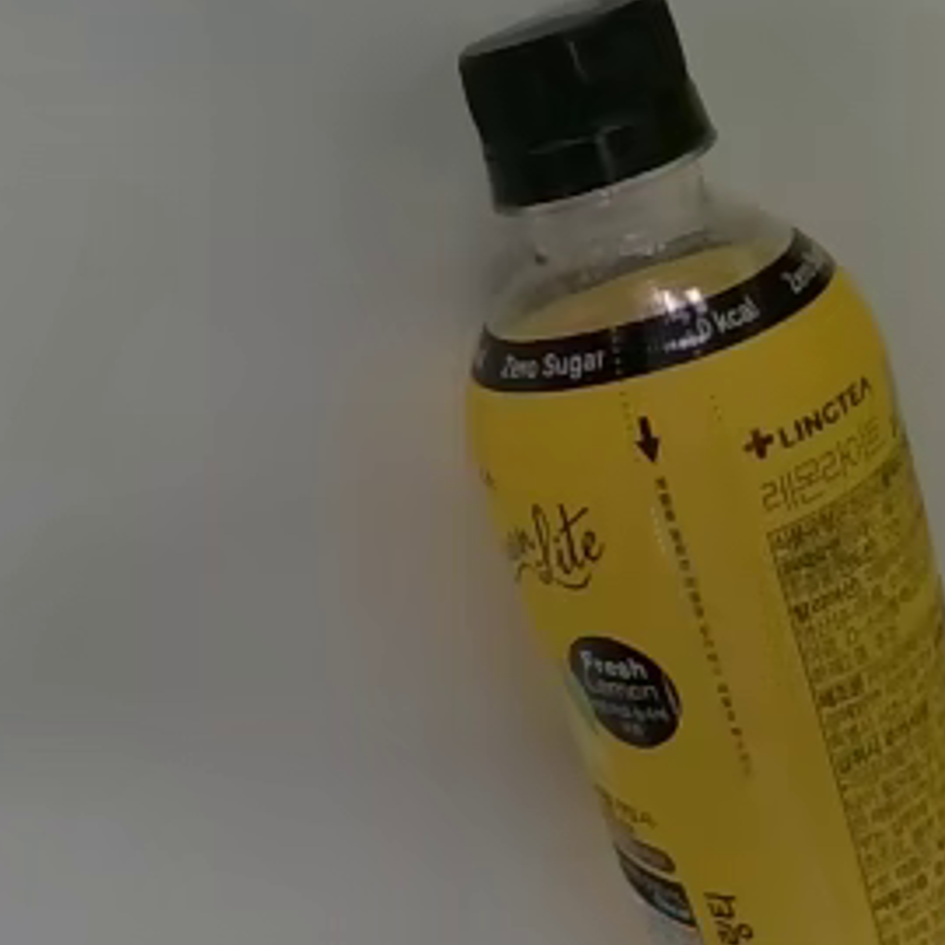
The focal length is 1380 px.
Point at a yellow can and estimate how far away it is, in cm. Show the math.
Location: (729, 652)
Edges: (555, 668), (933, 555)
Size in the image = sqrt((933 - 555)^2 + (668 - 555)^2) = 395 px
Physical size: about 5.8 cm
Depth = focal length * physical size / size in the image = 1380 * 5.8 / 395 = 20.3 cm
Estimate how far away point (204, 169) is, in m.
0.21
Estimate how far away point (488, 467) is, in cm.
19.8
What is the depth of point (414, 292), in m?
0.22
